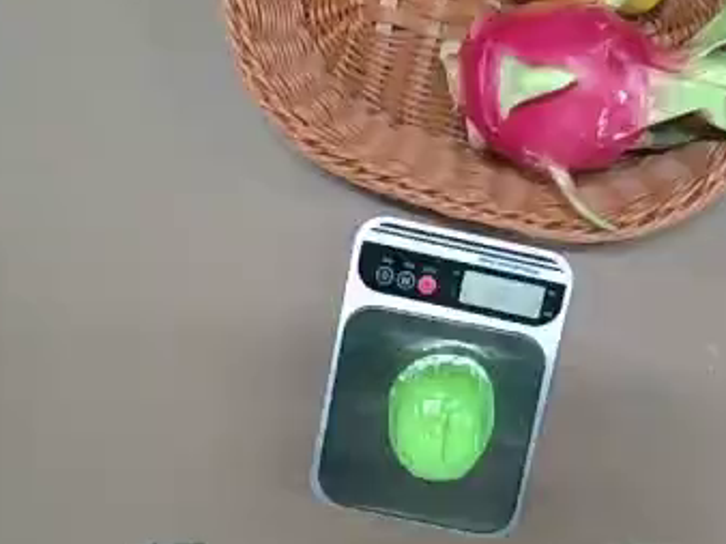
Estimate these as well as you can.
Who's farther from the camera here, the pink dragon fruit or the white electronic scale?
Farther: the white electronic scale
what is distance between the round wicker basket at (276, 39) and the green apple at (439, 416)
My estimate is 255 mm.
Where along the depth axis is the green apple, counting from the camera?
Maybe 482 mm.
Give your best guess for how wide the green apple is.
62 mm wide.
